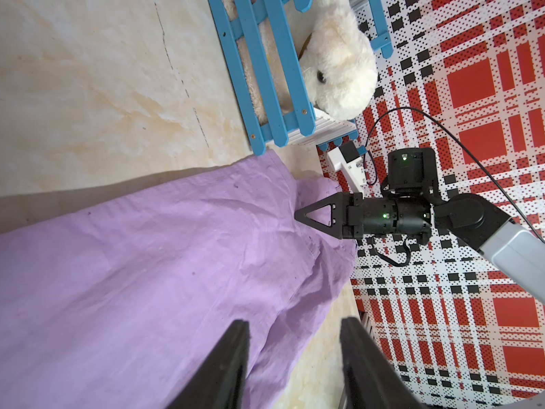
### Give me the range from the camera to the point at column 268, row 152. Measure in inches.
around 14.5 inches

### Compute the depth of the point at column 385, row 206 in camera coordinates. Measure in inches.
around 13.4 inches

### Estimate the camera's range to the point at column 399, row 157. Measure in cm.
around 34.5 centimetres

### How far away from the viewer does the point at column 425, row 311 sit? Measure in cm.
around 56.5 centimetres

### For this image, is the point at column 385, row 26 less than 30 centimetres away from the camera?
no

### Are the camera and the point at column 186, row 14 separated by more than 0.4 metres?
no

